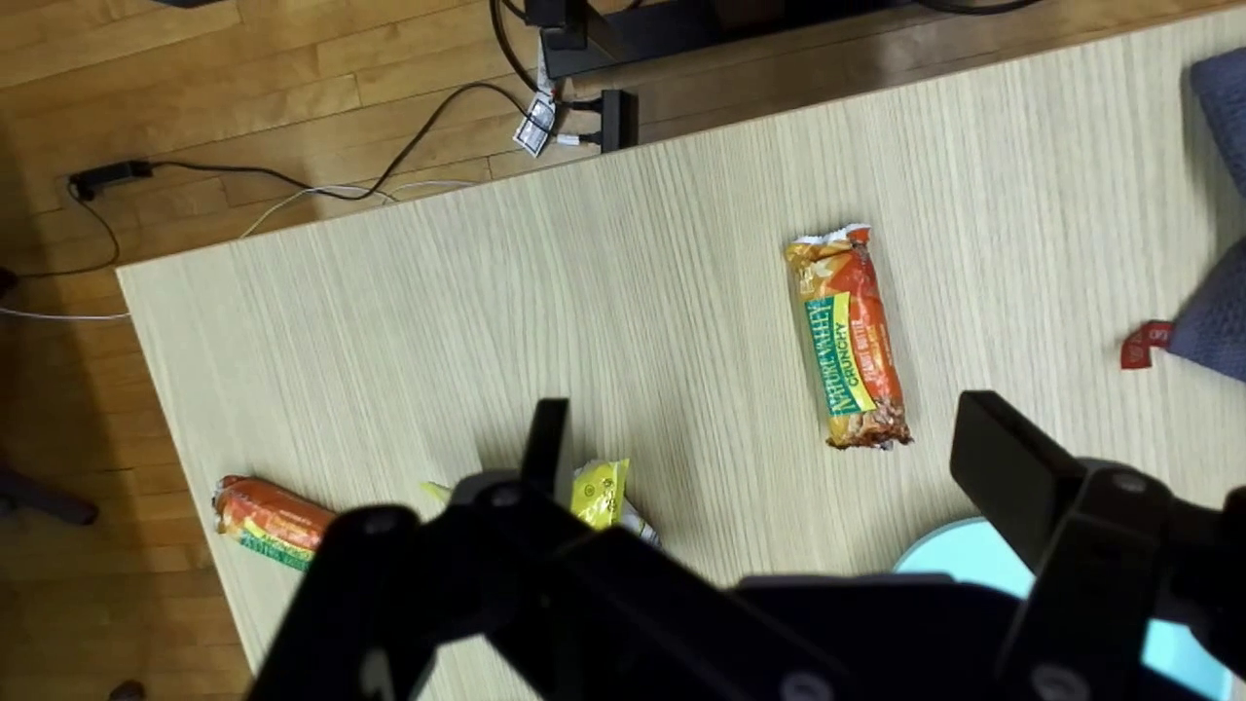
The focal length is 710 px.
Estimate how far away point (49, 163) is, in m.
1.32
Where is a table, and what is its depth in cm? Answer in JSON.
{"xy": [467, 322], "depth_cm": 45.1}
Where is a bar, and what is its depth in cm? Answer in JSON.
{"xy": [850, 342], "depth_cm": 37.9}
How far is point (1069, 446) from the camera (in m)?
0.40
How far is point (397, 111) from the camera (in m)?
1.17
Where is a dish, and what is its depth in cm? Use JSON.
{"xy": [965, 557], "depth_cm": 41.5}
